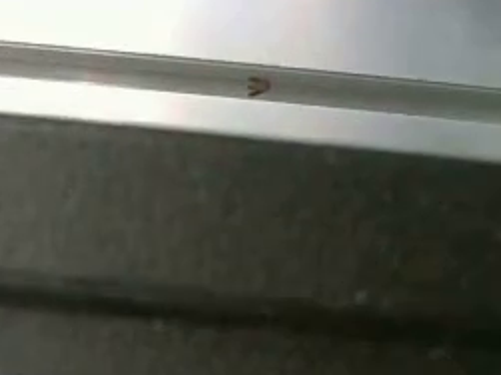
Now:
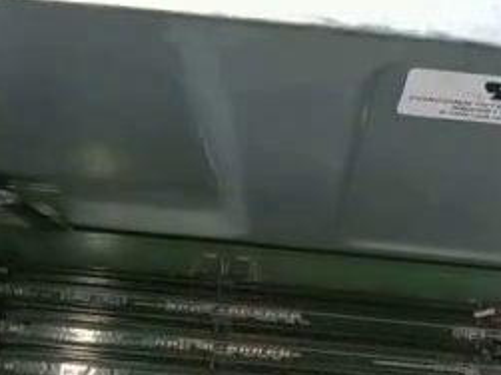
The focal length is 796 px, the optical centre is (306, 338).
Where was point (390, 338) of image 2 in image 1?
out of view
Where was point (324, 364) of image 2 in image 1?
out of view
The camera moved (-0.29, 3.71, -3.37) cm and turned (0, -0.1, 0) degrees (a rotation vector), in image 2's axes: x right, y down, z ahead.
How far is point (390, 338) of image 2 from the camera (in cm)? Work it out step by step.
In image 1: out of view, so can't triangulate
Depth ≈ 21.5 cm
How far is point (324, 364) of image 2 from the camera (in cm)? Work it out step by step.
In image 1: out of view, so can't triangulate
Depth ≈ 21.4 cm
